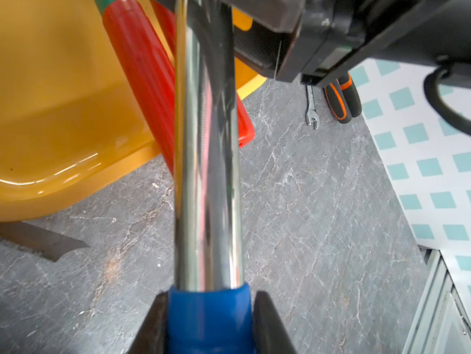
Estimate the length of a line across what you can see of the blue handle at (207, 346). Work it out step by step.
Physical size ~ 2.5 cm
Opposite edges: (167, 346), (254, 346)
Size in pixels = 254 - 167 = 87 px
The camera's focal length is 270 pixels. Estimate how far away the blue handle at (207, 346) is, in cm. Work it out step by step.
Depth = focal length * physical size / size in pixels = 270 * 2.5 / 87 = 7.8 cm
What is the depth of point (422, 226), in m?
0.51
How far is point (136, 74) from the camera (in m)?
0.14
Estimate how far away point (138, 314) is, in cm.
20.0
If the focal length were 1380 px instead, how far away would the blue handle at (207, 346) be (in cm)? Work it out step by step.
Depth = focal length * physical size / size in pixels = 1380 * 2.5 / 87 = 39.7 cm
